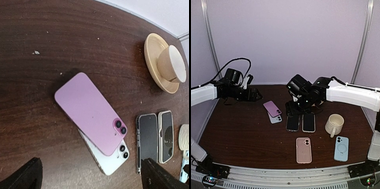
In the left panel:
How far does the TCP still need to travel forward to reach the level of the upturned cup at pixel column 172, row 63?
Around 24.7 cm forward.

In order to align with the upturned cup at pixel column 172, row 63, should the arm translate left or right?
right

